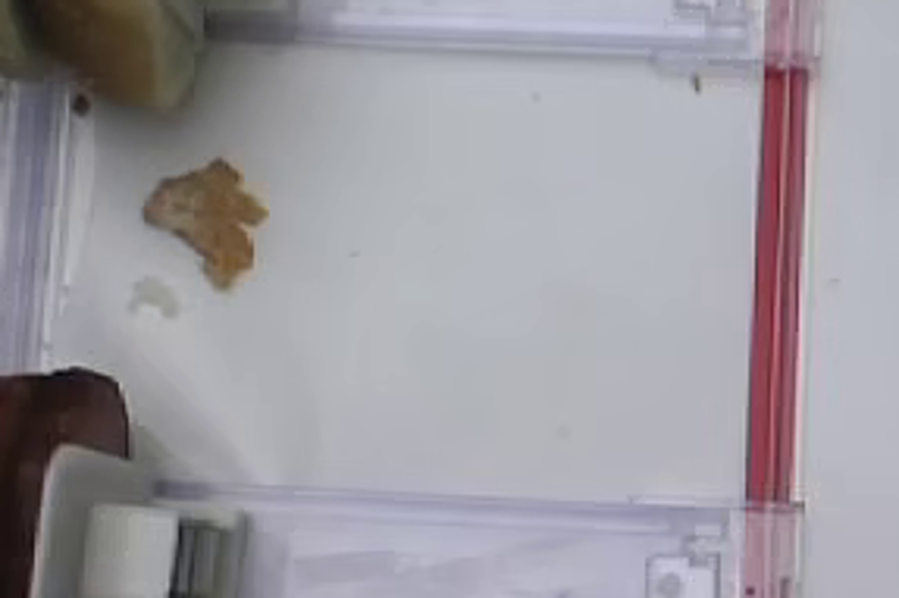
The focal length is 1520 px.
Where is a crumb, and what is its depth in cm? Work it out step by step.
Pixel: (202, 208)
Edges: (173, 179), (253, 254)
Span in pixels = sqrt((253 - 173)^2 + (254 - 179)^2) = 110 px
Physical span ≈ 2.4 cm
Depth = focal length * physical span / span in pixels = 1520 * 2.4 / 110 = 33.2 cm
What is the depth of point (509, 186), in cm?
33.2
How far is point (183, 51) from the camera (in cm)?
31.1
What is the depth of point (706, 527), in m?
0.32
